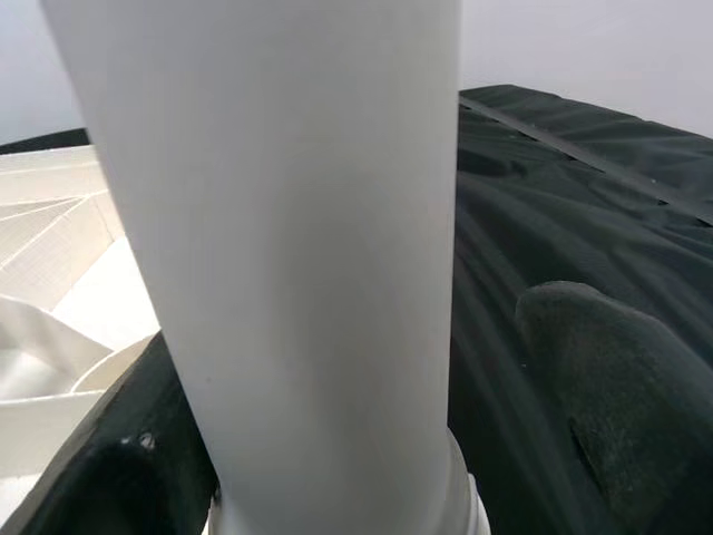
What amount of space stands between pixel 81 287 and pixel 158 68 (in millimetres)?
238

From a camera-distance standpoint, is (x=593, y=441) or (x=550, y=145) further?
(x=550, y=145)

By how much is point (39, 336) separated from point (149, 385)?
0.576 ft

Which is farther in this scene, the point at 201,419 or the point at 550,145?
the point at 550,145

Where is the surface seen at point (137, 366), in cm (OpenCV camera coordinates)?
(-3.2, 1.6, 6.6)

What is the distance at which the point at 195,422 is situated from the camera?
63mm

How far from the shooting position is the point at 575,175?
0.976 feet

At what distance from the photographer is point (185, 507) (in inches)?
2.43

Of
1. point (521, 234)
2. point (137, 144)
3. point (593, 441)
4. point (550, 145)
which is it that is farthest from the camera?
point (550, 145)

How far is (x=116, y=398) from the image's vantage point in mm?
61

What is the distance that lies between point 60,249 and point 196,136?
0.264 metres

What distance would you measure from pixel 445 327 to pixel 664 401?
31 mm

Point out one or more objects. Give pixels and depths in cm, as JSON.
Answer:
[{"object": "leg", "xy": [300, 256], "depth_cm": 5.1}]

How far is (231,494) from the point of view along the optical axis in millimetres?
67

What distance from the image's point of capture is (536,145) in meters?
0.356

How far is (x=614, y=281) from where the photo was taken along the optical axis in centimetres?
18.9

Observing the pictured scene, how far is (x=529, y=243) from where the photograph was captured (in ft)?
0.749

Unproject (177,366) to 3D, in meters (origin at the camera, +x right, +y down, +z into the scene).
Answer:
(-0.024, 0.014, 0.061)
